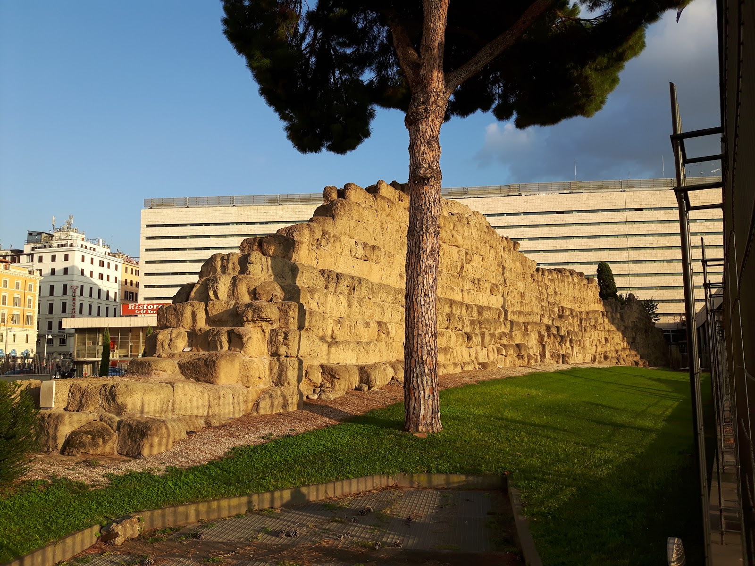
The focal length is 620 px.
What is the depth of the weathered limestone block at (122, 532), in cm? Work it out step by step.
Endpoints: (101, 539), (143, 519)
True span ≈ 37.3 cm
Span in the image = sqrt((143 - 101)^2 + (539 - 519)^2) = 47 px
Distance from the camera = focal length * true span / span in the image = 620 * 37.3 / 47 = 492.0 cm
